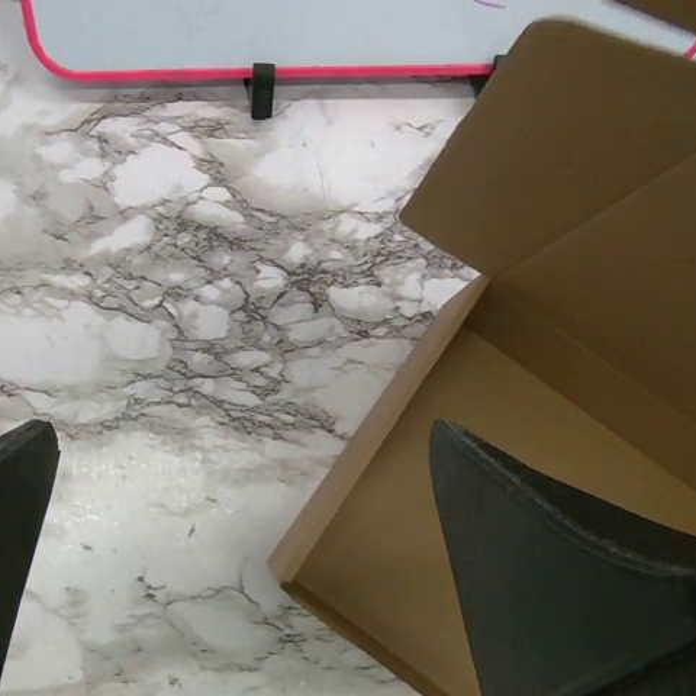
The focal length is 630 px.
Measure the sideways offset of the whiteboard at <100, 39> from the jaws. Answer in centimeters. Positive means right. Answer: -8.8
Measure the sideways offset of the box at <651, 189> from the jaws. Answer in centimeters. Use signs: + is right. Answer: 12.3
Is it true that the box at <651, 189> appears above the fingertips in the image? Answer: yes
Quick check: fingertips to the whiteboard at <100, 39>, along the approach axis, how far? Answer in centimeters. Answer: 28.7
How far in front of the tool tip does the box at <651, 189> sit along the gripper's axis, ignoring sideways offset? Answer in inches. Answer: 3.1
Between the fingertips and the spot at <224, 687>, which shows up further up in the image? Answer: the fingertips
